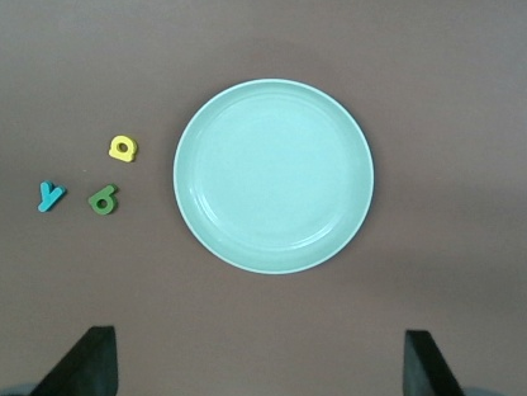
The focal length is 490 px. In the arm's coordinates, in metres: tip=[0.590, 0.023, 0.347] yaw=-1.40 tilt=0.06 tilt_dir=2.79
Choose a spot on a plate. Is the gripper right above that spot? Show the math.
Plate: at (273, 166)
Going straight down, the gripper lands at: (294, 163)
Offset right in the picture ≈ -0.022 m
Offset up in the picture ≈ -0.003 m
Picture right, in the arm's axes = (cos(yaw), sin(yaw)) = (cos(-1.40), sin(-1.40)) = (0.170, -0.985)
Picture up, in the arm's axes = (-sin(yaw), cos(yaw)) = (0.985, 0.170)
Move = offset right × picture right + offset up × picture up = -0.022 × (0.170, -0.985) + (-0.003) × (0.985, 0.170) = (-0.007, 0.021) m
New position = tip + move = (0.590, 0.023) + (-0.007, 0.021) = (0.583, 0.044) m
Length of the move = √((-0.007)² + 0.021²) = 0.022 m
Lined up (within 0.02 m)? 0.022 ≥ 0.02, so no
